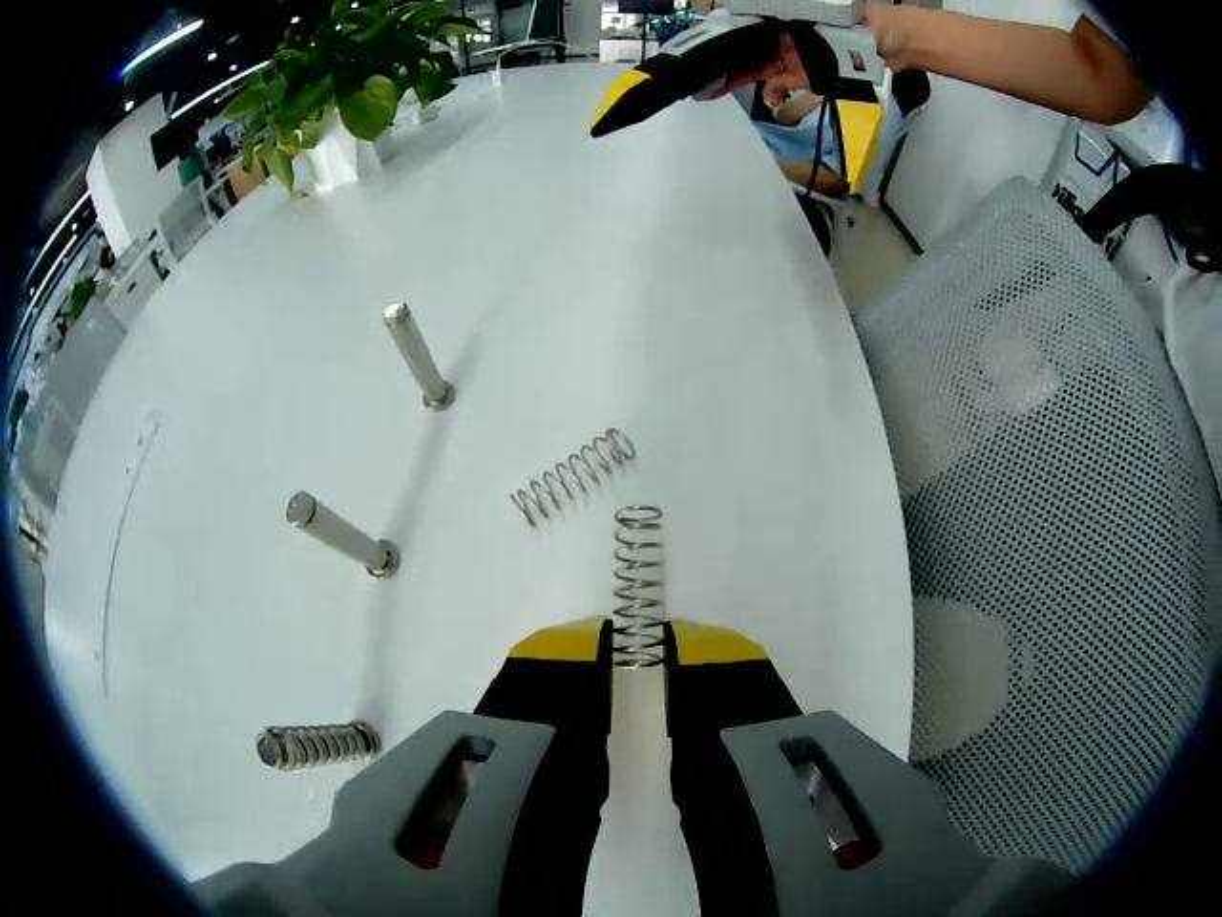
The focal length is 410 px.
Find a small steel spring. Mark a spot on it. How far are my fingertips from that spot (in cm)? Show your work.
Where the fingertips would meet: pixel (641, 636), depth ≈ 11.6 cm
Small steel spring: pixel (634, 554), depth ≈ 15.0 cm
Forward = object depth - fingertip depth = 15.0 - 11.6 = 3.4 cm
Right of the fingertips ≈ -0.2 cm
Down from the fingertips ≈ -1.8 cm
Straight-line distance = √(forward² + right² + down²) = √(3.4² + (-0.2)² + (-1.8)²) = 3.9 cm
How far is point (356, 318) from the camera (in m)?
0.214
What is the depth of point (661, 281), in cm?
23.2
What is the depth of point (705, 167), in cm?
34.7
